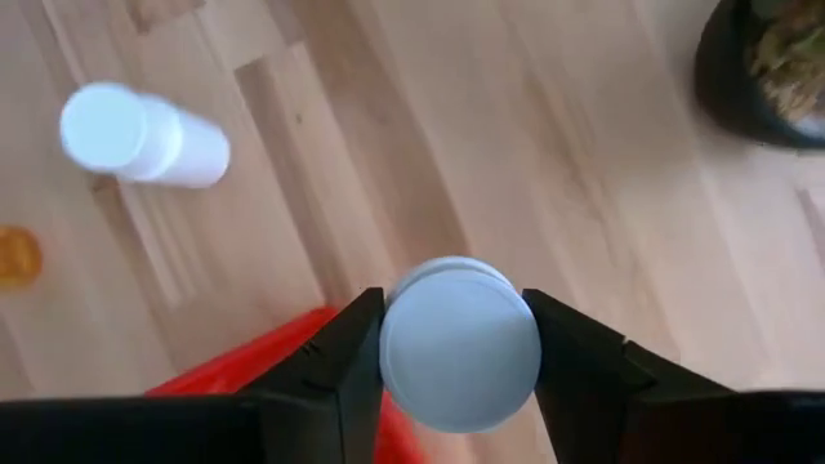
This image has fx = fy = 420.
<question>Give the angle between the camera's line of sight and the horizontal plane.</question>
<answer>87°</answer>
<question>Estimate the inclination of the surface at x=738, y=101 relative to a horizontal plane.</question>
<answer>79°</answer>
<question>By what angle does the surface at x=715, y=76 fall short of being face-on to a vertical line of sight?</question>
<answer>73°</answer>
